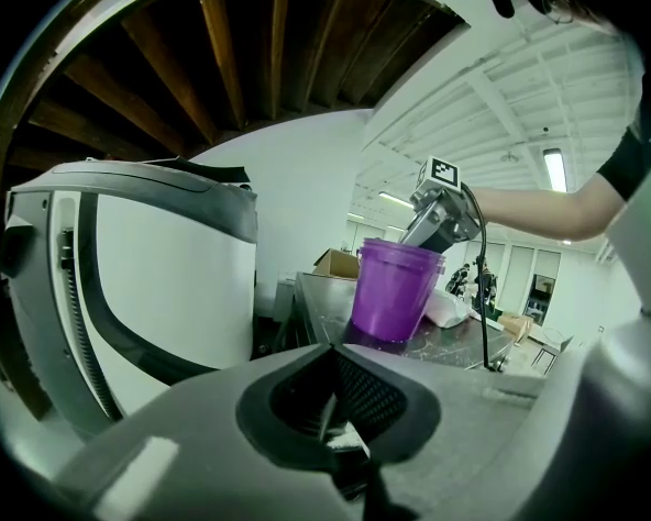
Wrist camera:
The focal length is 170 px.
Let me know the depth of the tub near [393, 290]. 0.25 m
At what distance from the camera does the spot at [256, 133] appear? 1.16 m
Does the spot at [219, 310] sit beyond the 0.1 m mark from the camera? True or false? true
